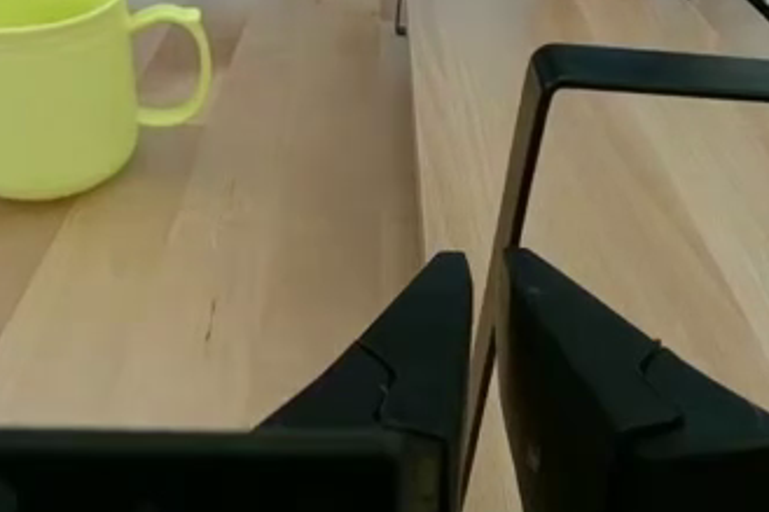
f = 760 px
What distance is the pale handle at (157, 118) from the robot's fingertips, in metres? Reply in plain English.

Measured from the fingertips, the pale handle at (157, 118) is 0.319 m away.

